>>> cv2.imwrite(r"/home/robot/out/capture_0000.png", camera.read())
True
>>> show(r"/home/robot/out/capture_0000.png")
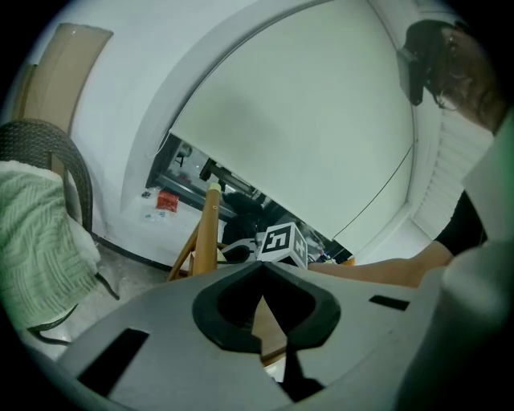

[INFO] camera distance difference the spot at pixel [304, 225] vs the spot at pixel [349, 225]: 57.5cm.
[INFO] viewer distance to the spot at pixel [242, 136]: 51.6cm.
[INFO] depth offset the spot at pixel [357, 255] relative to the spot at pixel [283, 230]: 195.5cm.
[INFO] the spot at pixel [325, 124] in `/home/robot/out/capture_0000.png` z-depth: 56.0cm.
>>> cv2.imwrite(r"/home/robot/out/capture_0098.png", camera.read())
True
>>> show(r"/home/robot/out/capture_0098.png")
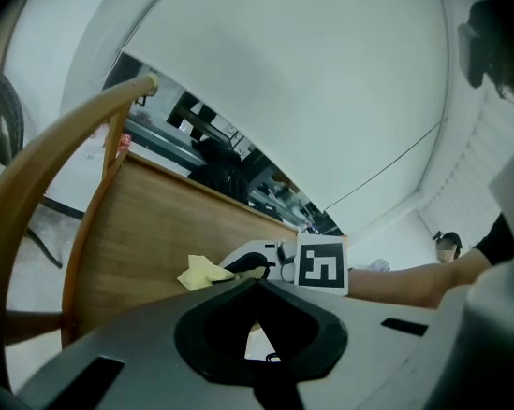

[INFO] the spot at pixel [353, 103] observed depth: 58.2cm.
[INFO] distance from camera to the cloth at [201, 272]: 18.1cm.
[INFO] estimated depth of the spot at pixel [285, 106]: 55.1cm.
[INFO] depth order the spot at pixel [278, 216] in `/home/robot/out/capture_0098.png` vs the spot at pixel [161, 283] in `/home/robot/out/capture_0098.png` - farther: The spot at pixel [278, 216] in `/home/robot/out/capture_0098.png`.
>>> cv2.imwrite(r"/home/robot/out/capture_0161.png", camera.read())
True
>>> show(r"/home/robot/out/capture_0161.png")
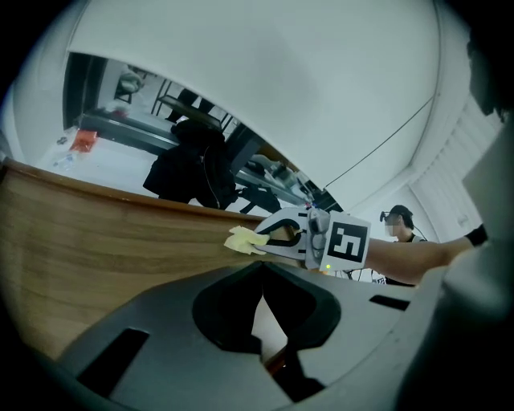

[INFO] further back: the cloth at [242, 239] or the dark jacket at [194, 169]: The dark jacket.
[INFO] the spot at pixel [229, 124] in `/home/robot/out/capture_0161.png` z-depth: 102.0cm.
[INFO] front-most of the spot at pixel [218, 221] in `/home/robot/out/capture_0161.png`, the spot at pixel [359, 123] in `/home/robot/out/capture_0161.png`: The spot at pixel [218, 221] in `/home/robot/out/capture_0161.png`.
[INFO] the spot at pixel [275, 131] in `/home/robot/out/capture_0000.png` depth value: 53.5cm.
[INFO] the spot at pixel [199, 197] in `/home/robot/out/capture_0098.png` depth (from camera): 29.7cm.
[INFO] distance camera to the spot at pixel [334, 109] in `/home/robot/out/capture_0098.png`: 59.7cm.
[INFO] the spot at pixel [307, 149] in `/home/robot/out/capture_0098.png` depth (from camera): 75.7cm.
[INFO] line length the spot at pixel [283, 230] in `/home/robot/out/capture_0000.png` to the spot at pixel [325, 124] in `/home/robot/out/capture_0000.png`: 68.3cm.
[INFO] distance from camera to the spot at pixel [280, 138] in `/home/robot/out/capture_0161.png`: 53.5cm.
